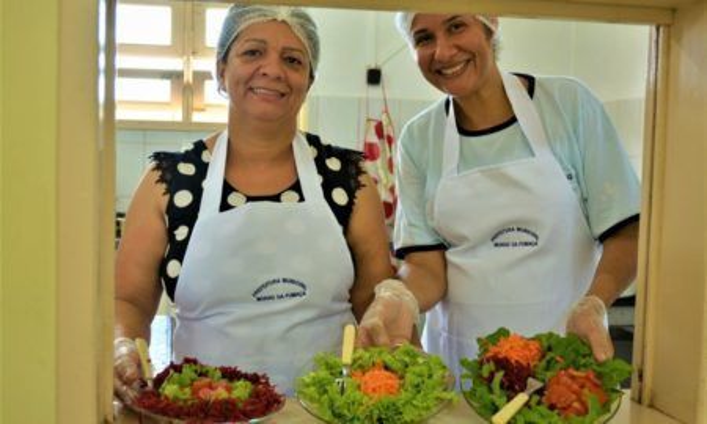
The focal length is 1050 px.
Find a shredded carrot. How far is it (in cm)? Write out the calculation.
Pixel: (517, 350)
Endpoints: (490, 347), (541, 352)
Size in the image = √((541 - 490)² + (352 - 347)²) = 51 px
Real size ≈ 9.5 cm
Depth = focal length · real size / size in the image = 1050 · 9.5 / 51 = 195.6 cm
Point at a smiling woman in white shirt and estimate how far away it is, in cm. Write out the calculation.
Pixel: (505, 201)
Endpoints: (486, 16), (517, 330)
Size in the image = √((517 - 486)² + (330 - 16)²) = 316 px
Real size ≈ 84.0 cm
Depth = focal length · real size / size in the image = 1050 · 84.0 / 316 = 279.1 cm
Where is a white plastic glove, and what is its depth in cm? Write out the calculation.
Pixel: (388, 316)
Endpoints: (373, 344), (404, 285)
Size in the image = √((404 - 373)² + (344 - 285)²) = 67 px
Real size ≈ 15.1 cm
Depth = focal length · real size / size in the image = 1050 · 15.1 / 67 = 236.6 cm
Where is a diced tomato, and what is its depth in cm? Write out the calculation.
Pixel: (572, 391)
Endpoints: (542, 398), (602, 388)
Size in the image = √((602 - 542)² + (398 - 388)²) = 61 px
Real size ≈ 10.8 cm
Depth = focal length · real size / size in the image = 1050 · 10.8 / 61 = 185.9 cm
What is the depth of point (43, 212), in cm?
155.5
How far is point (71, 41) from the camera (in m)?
1.571
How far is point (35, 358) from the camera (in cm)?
156.2
